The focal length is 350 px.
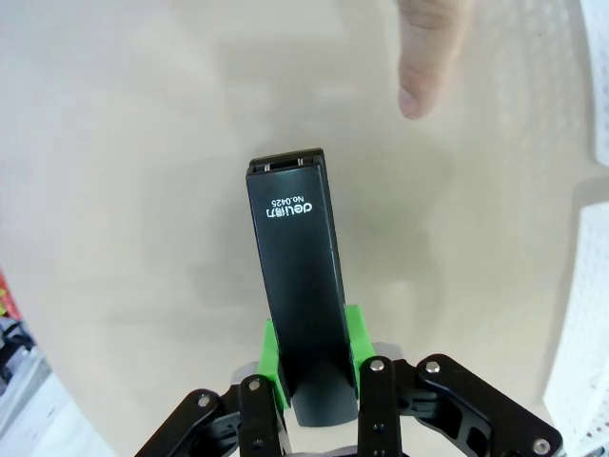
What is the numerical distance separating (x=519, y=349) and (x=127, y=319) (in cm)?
29.0

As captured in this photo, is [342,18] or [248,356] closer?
[342,18]

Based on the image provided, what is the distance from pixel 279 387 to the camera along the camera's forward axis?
4.45 inches

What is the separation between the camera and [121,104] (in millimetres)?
163

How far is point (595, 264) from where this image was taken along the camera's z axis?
0.169 metres

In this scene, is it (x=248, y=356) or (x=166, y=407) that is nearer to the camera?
(x=248, y=356)

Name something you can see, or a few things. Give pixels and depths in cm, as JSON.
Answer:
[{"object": "stapler", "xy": [297, 287], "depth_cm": 12.2}]

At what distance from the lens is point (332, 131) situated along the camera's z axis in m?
0.170

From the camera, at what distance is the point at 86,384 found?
0.239 metres

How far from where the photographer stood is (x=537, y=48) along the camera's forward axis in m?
0.148

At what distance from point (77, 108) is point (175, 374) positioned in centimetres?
19.3

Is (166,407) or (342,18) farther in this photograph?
(166,407)

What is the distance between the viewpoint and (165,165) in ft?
0.576

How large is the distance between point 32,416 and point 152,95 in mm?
1498

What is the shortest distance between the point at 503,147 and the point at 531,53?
6.1 centimetres

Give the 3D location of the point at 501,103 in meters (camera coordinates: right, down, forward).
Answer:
(0.109, -0.073, 0.162)

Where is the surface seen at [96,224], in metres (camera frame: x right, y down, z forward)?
(-0.130, -0.006, 0.188)

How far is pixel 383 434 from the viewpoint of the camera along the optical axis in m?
0.079
